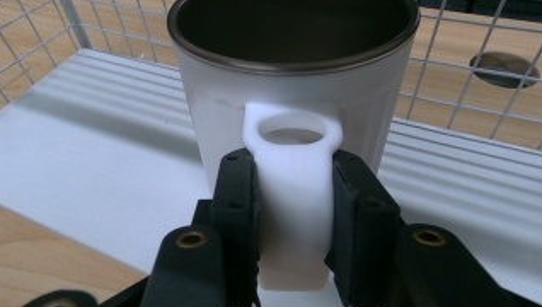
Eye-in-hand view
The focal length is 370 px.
Judging from the image, how far is point (109, 243) from point (478, 147)? I need it in inches.
=> roughly 8.5 inches
Tell me the distance from the viewpoint to point (518, 140). I need it in inches.
=> Looks like 9.7 inches.
How far is point (536, 174) from me, looking through this camera? I need it in inches.
=> 8.3 inches from the camera.
What's the length of the vector from point (328, 302) to point (518, 140)? I need it in inches.
=> Around 6.9 inches.
